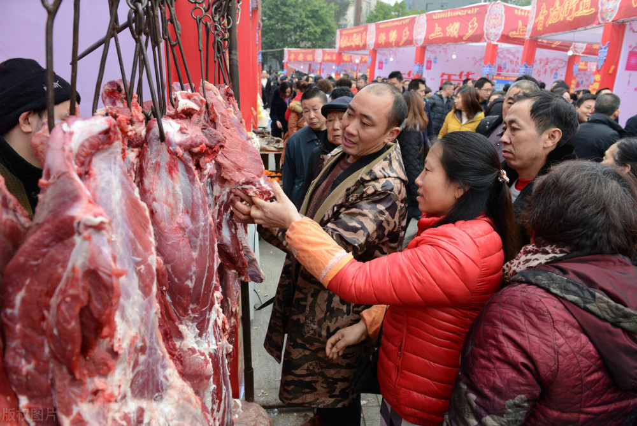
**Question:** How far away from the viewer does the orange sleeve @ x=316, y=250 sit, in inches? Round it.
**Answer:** It's about 53 in away.

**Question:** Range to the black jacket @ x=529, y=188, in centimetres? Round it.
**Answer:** Approximately 177 cm.

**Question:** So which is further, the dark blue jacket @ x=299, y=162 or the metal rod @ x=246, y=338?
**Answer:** That would be the dark blue jacket.

